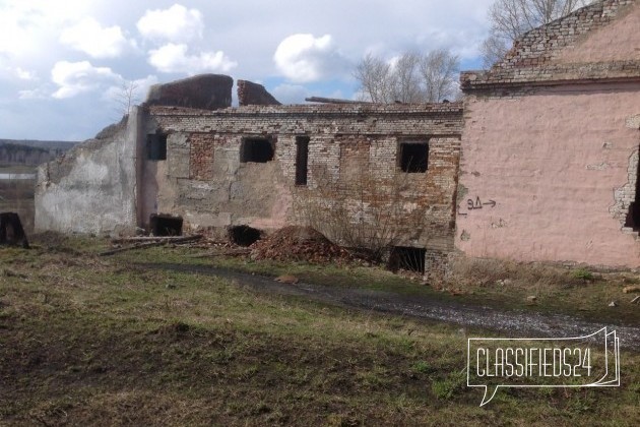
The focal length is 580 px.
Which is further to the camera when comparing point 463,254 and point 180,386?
point 463,254

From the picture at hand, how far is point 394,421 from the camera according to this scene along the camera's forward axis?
4043 millimetres

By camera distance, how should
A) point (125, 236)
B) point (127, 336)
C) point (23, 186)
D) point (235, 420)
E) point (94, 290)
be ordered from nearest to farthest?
point (235, 420) → point (127, 336) → point (94, 290) → point (125, 236) → point (23, 186)

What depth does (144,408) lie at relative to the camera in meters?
4.12

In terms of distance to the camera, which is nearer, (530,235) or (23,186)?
(530,235)

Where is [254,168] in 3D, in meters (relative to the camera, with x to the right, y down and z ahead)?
(-1.65, -1.14, 14.51)

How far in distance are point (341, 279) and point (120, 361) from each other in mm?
5998

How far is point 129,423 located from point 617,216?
350 inches

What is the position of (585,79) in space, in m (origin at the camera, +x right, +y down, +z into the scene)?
(4.58, -2.30, 9.95)

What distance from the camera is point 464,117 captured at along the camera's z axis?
11.1 m

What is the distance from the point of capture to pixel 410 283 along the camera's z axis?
10250 millimetres

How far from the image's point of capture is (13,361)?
4.82m

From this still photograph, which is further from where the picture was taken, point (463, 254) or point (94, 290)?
point (463, 254)

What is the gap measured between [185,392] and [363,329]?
2307 millimetres

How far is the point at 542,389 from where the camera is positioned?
458cm

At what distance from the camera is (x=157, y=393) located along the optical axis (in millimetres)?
4324

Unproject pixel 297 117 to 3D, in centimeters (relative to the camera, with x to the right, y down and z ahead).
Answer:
(-55, -230, 1384)

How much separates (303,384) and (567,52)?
328 inches

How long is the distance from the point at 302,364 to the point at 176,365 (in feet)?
3.39

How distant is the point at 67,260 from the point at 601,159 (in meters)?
9.38

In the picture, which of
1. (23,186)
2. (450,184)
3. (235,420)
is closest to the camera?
(235,420)

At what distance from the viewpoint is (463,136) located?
437 inches

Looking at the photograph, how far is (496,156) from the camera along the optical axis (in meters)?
10.8
